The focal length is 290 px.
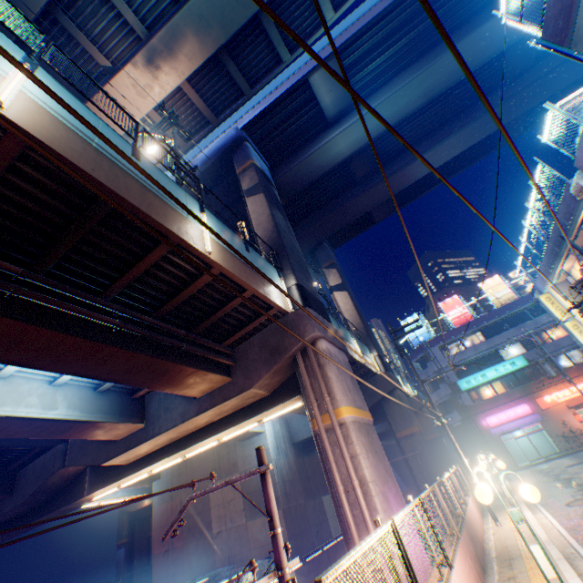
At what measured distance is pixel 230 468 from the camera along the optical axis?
72.7 feet

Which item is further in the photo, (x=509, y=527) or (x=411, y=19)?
(x=411, y=19)

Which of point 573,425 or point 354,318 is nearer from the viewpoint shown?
point 354,318

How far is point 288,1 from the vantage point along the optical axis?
16.2 m

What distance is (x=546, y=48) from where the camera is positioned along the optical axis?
10305mm

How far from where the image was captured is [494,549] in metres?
9.47

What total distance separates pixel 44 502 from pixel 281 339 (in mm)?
18444

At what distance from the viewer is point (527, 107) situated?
25.3 metres

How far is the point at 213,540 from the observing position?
2053 cm

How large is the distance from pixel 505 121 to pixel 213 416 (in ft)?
108

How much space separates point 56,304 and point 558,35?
16.8 m

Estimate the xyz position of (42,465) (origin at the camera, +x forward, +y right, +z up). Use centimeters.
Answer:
(1688, -1442, -1010)

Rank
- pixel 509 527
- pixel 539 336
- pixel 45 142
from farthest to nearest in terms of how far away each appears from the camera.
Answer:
pixel 539 336
pixel 509 527
pixel 45 142

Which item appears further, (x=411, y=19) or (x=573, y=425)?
(x=573, y=425)

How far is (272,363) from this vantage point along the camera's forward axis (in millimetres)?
11789

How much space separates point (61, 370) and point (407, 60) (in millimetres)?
27575

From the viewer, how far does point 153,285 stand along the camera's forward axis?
9.46 metres

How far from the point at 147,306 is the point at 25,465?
694 inches

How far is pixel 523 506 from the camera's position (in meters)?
13.5

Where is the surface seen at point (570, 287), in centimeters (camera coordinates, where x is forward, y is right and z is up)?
(1462, 1400, 21)

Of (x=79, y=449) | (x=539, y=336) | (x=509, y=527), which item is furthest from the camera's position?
(x=539, y=336)

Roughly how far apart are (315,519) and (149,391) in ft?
53.2

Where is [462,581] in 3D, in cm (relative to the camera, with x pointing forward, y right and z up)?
(578, 339, -575)
